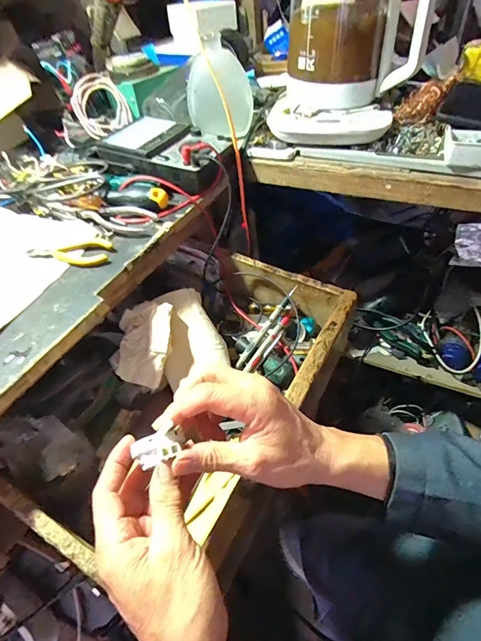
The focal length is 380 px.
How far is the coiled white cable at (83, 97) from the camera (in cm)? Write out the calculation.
Edges: (82, 77), (114, 131)
Actual size across the line of sight ~ 10.3 cm
Size in the image = sqrt((114 - 82)**2 + (131 - 77)**2) = 63 px
Depth = focal length * actual size / size in the image = 380 * 10.3 / 63 = 62.1 cm
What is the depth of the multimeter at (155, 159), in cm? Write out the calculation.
Edges: (100, 141), (212, 183)
Actual size across the line of sight ~ 16.8 cm
Size in the image = sqrt((212 - 100)**2 + (183 - 141)**2) = 120 px
Depth = focal length * actual size / size in the image = 380 * 16.8 / 120 = 53.2 cm
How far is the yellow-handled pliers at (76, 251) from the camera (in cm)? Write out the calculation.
Edges: (29, 256), (111, 242)
Actual size across the line of sight ~ 9.5 cm
Size in the image = sqrt((111 - 29)**2 + (256 - 242)**2) = 83 px
Depth = focal length * actual size / size in the image = 380 * 9.5 / 83 = 43.5 cm
